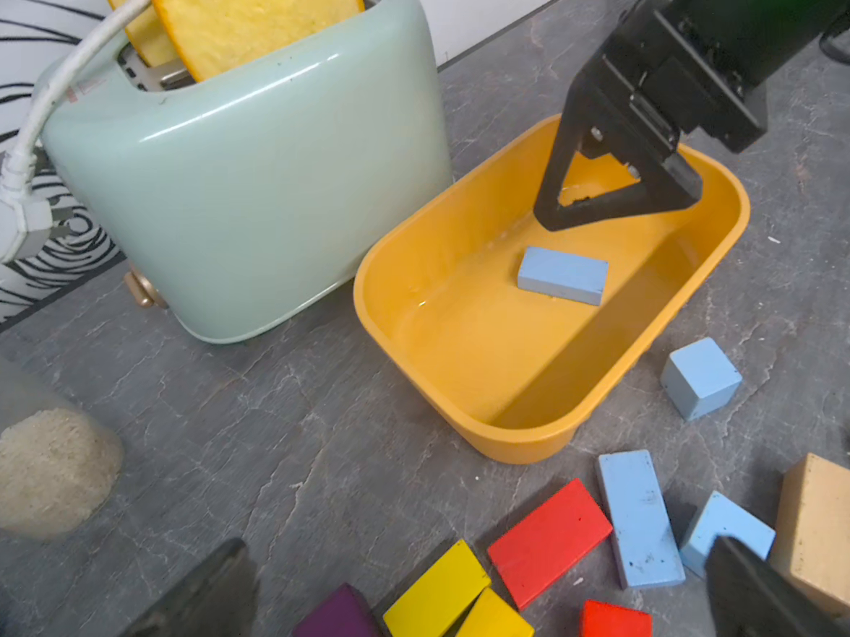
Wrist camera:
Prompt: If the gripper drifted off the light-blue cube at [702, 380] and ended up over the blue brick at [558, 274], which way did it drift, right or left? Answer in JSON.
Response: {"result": "left"}

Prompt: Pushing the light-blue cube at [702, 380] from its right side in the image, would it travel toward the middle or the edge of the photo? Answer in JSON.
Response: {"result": "the middle"}

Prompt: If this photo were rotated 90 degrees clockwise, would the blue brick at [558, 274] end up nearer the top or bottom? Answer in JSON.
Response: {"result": "bottom"}

